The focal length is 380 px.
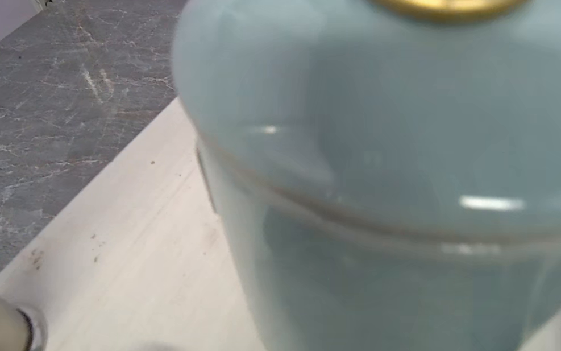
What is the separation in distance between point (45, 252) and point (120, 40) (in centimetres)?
27.4

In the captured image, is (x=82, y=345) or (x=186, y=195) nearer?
(x=82, y=345)

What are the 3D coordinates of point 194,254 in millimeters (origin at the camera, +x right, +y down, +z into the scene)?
(-29, 25, 134)

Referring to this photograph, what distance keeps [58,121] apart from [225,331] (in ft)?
0.802

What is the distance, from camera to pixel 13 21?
0.456 metres

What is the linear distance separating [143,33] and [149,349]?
32.3 cm

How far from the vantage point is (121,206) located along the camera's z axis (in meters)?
0.150

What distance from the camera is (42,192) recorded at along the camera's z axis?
0.250m

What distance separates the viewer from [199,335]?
116 mm

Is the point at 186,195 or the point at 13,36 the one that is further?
the point at 13,36

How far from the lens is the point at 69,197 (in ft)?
0.806

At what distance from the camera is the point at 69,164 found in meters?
0.266

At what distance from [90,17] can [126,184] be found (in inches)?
12.23

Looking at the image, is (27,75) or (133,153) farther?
(27,75)

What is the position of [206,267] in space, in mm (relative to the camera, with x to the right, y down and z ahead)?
(-24, 29, 130)

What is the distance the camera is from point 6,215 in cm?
24.0

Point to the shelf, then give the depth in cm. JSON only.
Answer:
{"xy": [129, 268], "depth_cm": 13.3}

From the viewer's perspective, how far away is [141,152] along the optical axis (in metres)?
0.169

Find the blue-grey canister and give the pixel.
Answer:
(412, 195)
